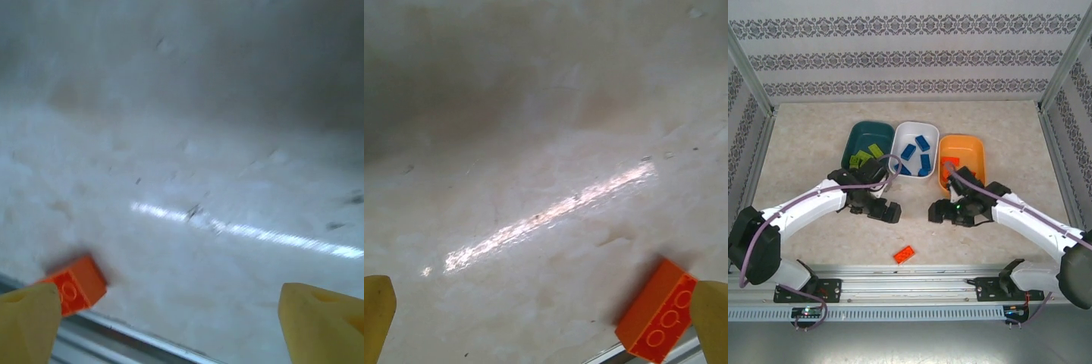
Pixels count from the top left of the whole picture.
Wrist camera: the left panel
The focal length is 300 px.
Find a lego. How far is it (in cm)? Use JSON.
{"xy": [76, 284], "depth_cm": 21.0}
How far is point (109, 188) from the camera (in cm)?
19.9
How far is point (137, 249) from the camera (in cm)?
20.4
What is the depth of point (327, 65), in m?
0.129
